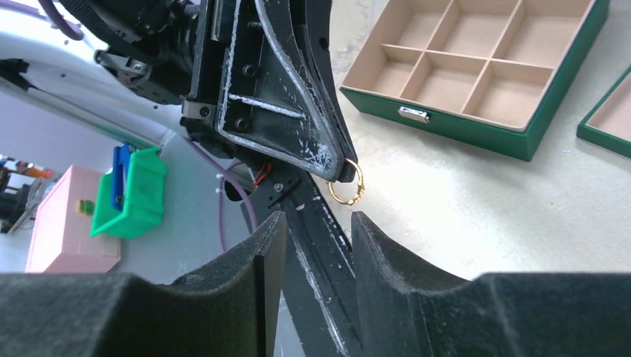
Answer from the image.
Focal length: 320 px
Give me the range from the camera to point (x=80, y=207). 66.4cm
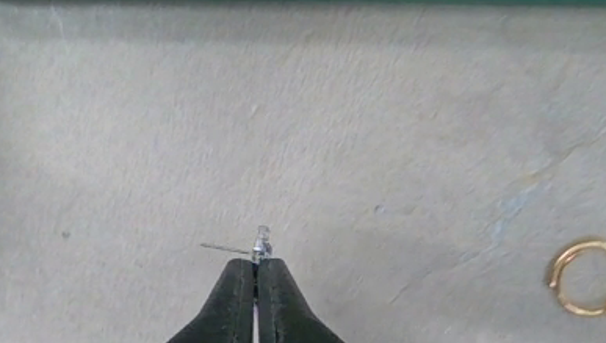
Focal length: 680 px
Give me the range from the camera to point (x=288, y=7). 18.4cm
